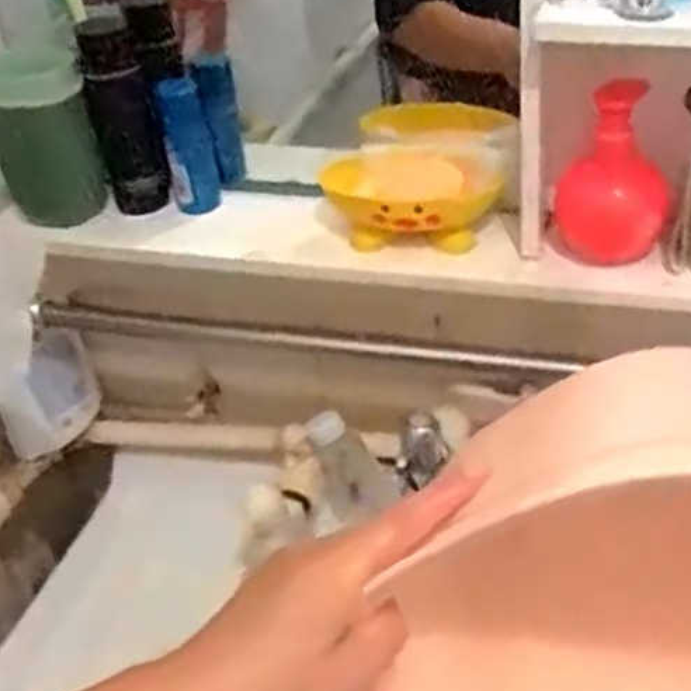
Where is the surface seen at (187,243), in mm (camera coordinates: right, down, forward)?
(-114, -75, 702)

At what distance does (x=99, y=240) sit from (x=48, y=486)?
0.990ft

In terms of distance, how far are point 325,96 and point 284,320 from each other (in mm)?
932

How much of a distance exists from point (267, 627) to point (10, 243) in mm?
271

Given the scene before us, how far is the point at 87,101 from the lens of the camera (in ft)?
2.268

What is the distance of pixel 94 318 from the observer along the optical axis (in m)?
0.770

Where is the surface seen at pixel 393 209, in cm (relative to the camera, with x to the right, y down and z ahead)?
(3.2, -8.9, 61.4)

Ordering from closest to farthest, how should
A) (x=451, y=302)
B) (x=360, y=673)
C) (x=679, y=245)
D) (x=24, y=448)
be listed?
(x=360, y=673) → (x=679, y=245) → (x=451, y=302) → (x=24, y=448)

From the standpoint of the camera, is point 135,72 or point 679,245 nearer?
point 679,245

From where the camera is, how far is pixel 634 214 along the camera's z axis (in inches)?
23.01

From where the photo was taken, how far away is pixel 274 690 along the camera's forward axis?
392 millimetres

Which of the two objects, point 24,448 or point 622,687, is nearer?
point 622,687

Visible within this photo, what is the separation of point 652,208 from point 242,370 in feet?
1.422

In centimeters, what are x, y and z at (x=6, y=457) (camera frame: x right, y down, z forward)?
(-29.3, 9.4, 88.2)

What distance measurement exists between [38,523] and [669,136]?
2.106 feet

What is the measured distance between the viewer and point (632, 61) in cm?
57.7

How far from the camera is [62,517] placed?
91.0 centimetres

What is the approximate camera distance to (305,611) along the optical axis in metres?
0.393

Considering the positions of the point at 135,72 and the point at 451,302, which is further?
the point at 451,302

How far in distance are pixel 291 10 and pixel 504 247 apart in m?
0.424

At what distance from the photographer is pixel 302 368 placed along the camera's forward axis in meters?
0.871

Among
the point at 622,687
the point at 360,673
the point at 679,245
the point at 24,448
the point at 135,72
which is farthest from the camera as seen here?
the point at 24,448

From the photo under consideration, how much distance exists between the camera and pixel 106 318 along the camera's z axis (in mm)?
763
